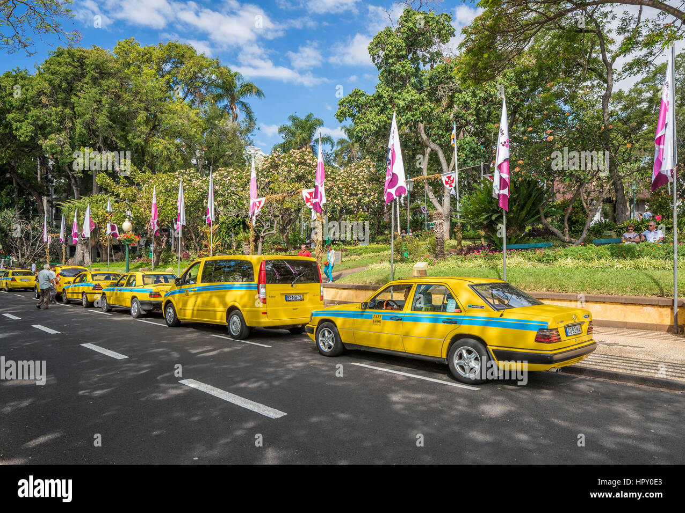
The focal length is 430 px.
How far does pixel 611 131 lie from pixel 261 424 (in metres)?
18.4

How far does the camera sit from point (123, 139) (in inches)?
1562

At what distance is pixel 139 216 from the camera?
3391cm

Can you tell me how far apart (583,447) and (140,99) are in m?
44.1

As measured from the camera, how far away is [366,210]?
40.4 m

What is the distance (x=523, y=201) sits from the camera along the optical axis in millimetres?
18138

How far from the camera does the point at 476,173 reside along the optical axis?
3016 cm

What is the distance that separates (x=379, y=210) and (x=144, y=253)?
24054 mm

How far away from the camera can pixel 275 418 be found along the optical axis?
4.86 meters

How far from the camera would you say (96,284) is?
17.3 metres

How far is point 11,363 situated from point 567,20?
762 inches

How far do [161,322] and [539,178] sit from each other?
16.4 meters

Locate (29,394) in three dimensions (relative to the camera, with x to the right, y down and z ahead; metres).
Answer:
(-4.33, 1.91, 5.92)

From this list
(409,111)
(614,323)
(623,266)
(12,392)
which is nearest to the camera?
(12,392)

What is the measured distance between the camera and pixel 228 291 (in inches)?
405

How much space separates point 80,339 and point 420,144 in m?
24.7

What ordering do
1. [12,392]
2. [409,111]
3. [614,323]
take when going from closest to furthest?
[12,392] < [614,323] < [409,111]

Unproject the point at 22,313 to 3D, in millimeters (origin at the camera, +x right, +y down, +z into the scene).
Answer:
(-11719, 2100, 15699)

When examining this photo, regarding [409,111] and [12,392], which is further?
[409,111]

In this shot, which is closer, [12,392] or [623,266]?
[12,392]

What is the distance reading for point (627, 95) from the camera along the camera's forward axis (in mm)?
30351

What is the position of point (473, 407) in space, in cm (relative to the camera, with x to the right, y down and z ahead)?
(160, 184, 527)

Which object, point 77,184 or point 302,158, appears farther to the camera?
point 77,184
